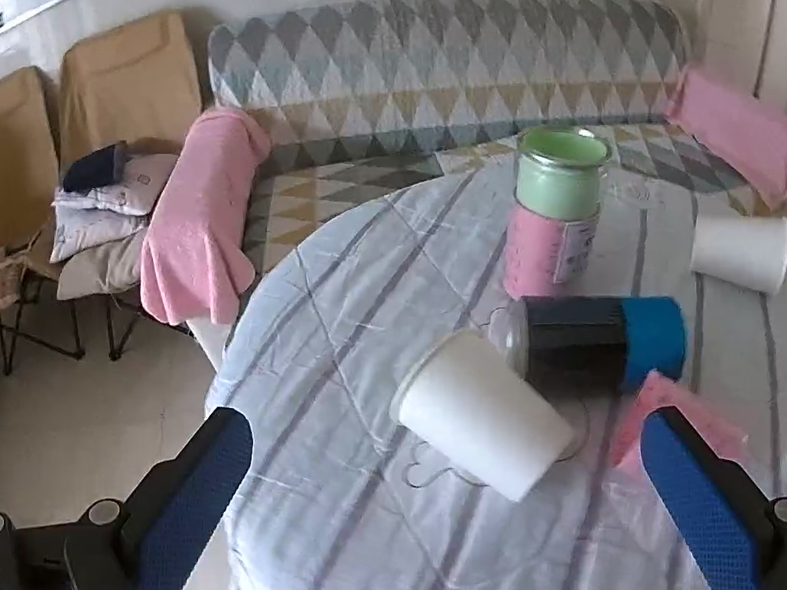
**Question:** If the image centre were the origin and the x-axis pointed left, would the pink cup located at (544, 252)'s x value be positive or negative?
**Answer:** negative

**Question:** Does a band rising from the image's bottom edge touch the white paper cup located at (460, 398) before it touches the pink cup located at (544, 252)?
**Answer:** yes

